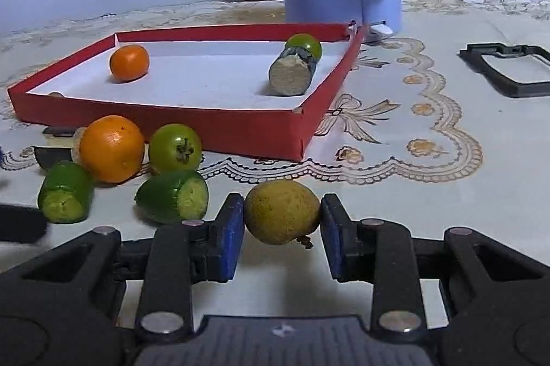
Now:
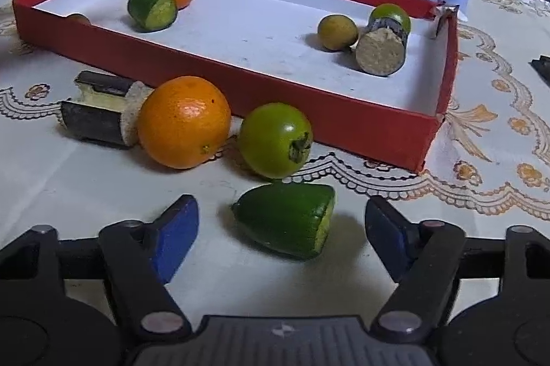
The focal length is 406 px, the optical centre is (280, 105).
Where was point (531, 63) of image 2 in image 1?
[459, 54]
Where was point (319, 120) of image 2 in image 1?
[217, 134]
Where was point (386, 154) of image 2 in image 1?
[270, 151]
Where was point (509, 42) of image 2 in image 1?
[440, 42]
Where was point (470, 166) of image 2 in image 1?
[353, 149]
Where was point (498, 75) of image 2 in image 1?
[413, 72]
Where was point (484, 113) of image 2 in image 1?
[386, 105]
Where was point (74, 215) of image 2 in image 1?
hidden
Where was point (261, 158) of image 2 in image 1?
[161, 164]
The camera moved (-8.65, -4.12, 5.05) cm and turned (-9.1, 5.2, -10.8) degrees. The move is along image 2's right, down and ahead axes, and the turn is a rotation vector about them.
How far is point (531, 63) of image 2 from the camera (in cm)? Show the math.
In image 1: (459, 54)
Lens distortion: too large to triangulate
Depth ≈ 34.8 cm
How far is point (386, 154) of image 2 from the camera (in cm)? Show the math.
In image 1: (270, 151)
Lens distortion: small
With the camera's turn undone = (270, 151) rotated by (9.1, -5.2, 10.8) degrees = (231, 81)
Disparity in x = 231 - 386 = -155 px
Pixels from centre = 231 - 280 = -49 px
Depth = (focal length × move right - pixels from centre × move ahead) / disparity = (406 × (-8.65) - (-49) × 5.05) / (-155) = (-3511.9 - (-247.45)) / (-155) = -3264.45 / (-155) = 21.1 cm
